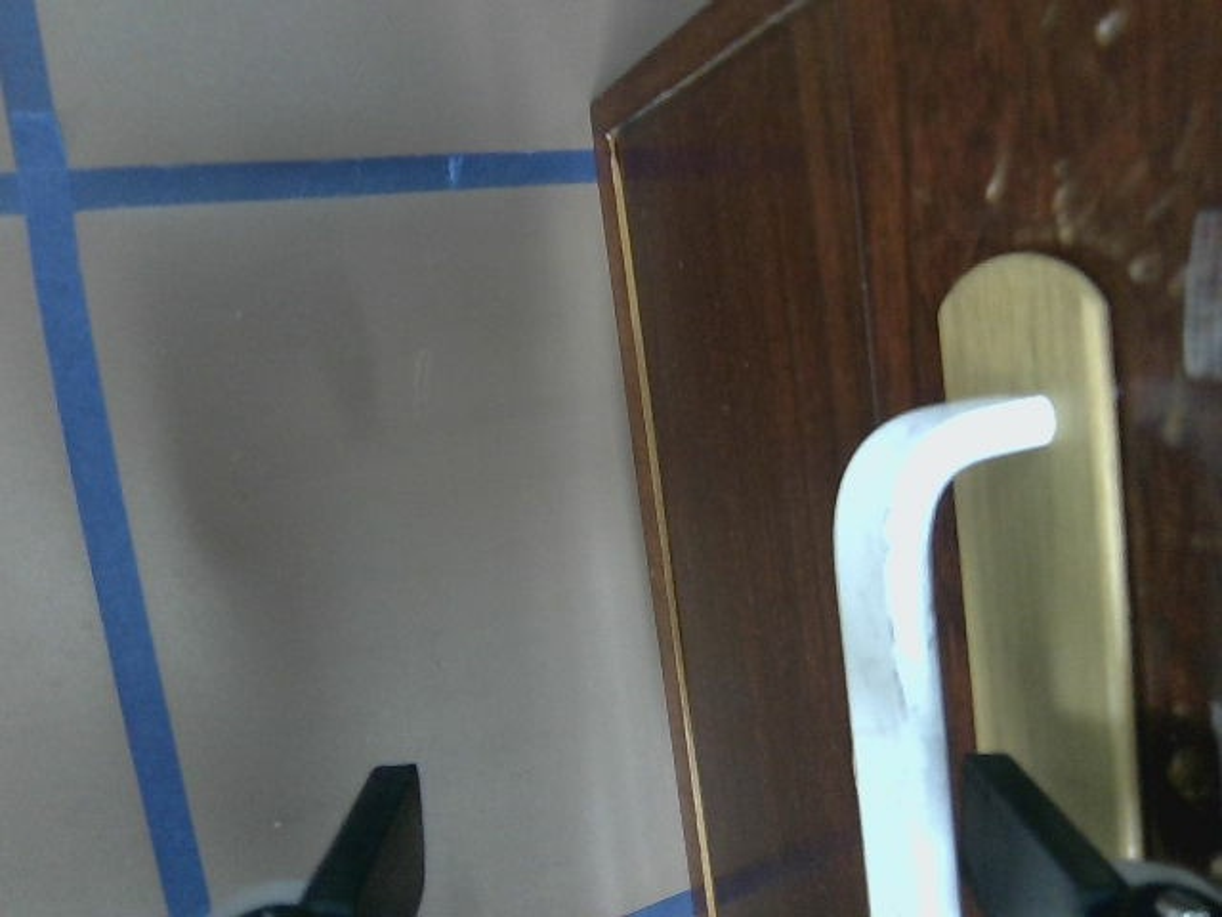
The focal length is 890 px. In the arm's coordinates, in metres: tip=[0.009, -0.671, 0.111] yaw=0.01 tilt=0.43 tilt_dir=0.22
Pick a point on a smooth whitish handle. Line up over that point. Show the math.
Smooth whitish handle: pixel (902, 469)
Where the gripper would land: (511, 651)
Gap right in the image ≈ 0.009 m
Gap up in the image ≈ 0.057 m
Image right, in the arm's axes = (cos(yaw), sin(yaw)) = (cos(0.01), sin(0.01)) = (1.000, 0.010)
Image up, in the arm's axes = (-sin(yaw), cos(yaw)) = (-0.010, 1.000)
Move = gap right × image right + gap up × image up = 0.009 × (1.000, 0.010) + 0.057 × (-0.010, 1.000) = (0.008, 0.057) m
New position = tip + move = (0.009, -0.671) + (0.008, 0.057) = (0.017, -0.614) m
Length of the move = √(0.008² + 0.057²) = 0.058 m
Already lined up (within 0.02 m)? 0.058 ≥ 0.02, so no
